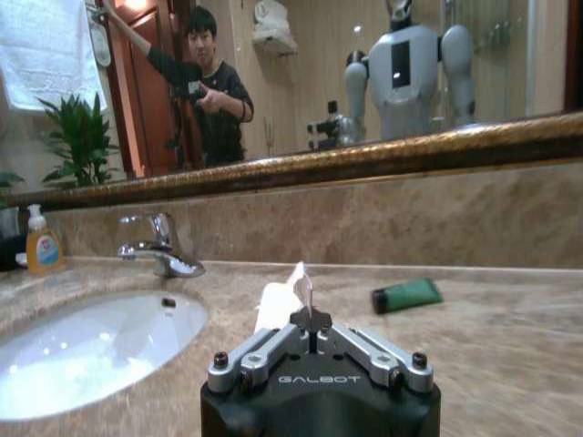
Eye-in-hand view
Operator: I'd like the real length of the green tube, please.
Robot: I'd say 3.8 inches.
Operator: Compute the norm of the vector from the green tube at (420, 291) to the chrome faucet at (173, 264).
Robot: About 20.4 inches, straight-line.
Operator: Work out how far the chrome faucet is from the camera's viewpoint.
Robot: It's 26.5 inches away.
